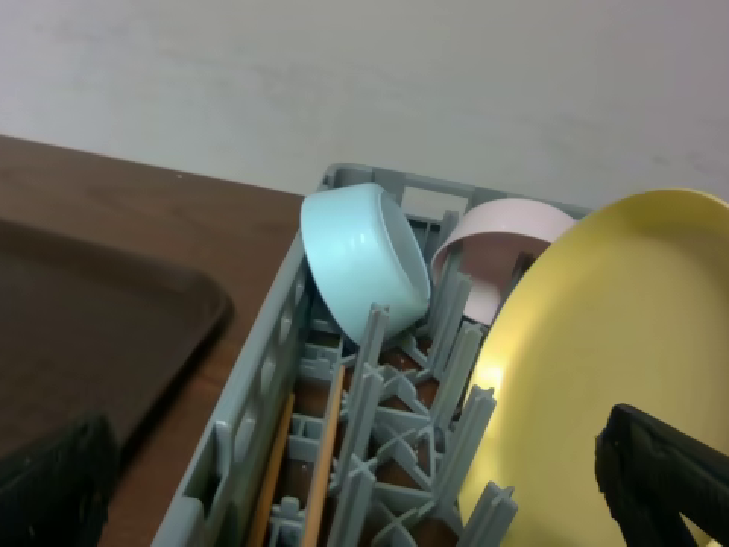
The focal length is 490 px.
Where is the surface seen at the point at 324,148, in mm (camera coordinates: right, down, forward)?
(-47, -145, 569)

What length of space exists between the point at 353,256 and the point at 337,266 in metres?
0.01

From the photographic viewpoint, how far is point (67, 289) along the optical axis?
1.232 feet

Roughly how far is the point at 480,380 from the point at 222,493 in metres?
0.17

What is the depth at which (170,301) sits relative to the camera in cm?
38.6

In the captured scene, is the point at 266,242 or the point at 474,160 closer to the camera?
the point at 266,242

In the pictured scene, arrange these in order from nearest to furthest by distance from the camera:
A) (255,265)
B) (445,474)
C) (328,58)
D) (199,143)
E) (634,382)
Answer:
(634,382) < (445,474) < (255,265) < (328,58) < (199,143)

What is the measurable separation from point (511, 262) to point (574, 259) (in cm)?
13.4

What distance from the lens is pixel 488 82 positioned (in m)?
0.52

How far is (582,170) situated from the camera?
56.2cm

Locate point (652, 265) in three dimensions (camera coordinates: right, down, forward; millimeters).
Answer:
(131, -4, 228)

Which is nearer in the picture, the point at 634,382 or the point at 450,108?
the point at 634,382

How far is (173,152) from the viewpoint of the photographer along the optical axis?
0.59m

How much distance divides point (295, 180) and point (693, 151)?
0.45 metres

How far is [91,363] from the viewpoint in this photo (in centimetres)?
31.8

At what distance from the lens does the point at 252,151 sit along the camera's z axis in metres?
0.58

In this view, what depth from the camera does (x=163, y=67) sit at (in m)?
0.54

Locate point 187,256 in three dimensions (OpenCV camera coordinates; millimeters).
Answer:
(-163, -16, 449)

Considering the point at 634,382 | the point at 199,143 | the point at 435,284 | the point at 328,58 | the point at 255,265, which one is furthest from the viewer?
the point at 199,143

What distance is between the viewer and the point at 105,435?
0.08 metres

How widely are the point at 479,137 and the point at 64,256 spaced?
42.8 cm

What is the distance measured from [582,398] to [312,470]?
0.486ft
